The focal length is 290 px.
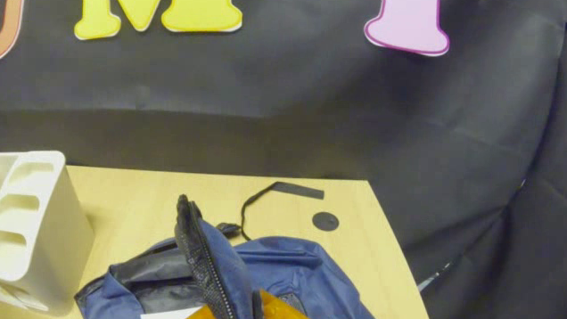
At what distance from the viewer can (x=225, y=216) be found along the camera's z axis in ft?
1.869

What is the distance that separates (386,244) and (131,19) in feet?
2.351

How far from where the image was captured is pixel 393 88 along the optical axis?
0.547 m

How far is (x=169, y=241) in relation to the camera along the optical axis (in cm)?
44.8

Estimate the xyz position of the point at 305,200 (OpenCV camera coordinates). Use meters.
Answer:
(0.050, 0.101, 0.640)

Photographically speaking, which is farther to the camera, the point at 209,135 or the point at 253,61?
the point at 209,135

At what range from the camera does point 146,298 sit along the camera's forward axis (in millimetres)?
336

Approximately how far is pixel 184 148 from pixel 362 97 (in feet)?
1.296

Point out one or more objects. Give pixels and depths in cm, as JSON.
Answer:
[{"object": "black cloth wall", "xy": [250, 94], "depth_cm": 55.2}, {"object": "cream bookshelf", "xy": [22, 232], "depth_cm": 27.2}, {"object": "black strap", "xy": [302, 192], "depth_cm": 66.8}]

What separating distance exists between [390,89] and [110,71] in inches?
22.36

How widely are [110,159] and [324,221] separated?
1.757 feet

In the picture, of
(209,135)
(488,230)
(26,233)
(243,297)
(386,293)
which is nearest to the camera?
(243,297)

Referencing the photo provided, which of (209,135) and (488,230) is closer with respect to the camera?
(209,135)

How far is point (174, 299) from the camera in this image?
0.349 m

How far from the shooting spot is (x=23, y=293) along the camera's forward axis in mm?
232

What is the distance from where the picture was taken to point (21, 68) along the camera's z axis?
0.457 meters

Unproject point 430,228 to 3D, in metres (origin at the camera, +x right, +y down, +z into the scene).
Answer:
(0.437, 0.211, 0.766)

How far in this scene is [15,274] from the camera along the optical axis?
0.683ft
